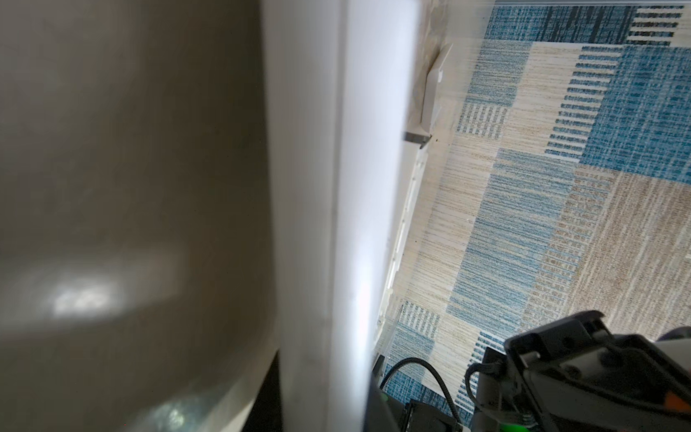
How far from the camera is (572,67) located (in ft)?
1.985

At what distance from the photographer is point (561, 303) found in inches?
26.03

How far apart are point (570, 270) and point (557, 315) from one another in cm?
9.8

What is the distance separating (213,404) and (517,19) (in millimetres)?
818

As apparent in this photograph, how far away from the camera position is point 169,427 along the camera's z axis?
6.6 cm

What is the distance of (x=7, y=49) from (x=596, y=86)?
0.813 metres

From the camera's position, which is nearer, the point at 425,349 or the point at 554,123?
the point at 554,123

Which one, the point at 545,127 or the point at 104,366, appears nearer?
the point at 104,366

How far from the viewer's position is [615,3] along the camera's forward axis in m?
0.571

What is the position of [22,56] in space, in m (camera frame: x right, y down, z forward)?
(-0.036, -0.017, 0.026)

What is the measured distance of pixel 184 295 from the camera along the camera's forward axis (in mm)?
58

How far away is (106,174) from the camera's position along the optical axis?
3.8cm

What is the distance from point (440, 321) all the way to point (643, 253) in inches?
16.23

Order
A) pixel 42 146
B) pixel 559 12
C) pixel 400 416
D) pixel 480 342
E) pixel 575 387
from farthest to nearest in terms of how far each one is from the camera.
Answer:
pixel 480 342, pixel 559 12, pixel 400 416, pixel 575 387, pixel 42 146

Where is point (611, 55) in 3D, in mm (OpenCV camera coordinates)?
(514, -294, 583)

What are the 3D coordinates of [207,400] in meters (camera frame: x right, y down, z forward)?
(-0.040, 0.049, 0.077)

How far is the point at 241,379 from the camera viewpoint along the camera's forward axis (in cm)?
9.2

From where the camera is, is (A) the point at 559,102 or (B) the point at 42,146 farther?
(A) the point at 559,102

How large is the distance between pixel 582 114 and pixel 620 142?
8.1 centimetres

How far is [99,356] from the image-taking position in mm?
44

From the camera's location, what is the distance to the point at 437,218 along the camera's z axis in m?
0.731

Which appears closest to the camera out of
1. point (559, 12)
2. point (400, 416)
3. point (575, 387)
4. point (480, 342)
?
point (575, 387)

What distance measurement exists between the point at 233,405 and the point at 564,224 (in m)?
0.744
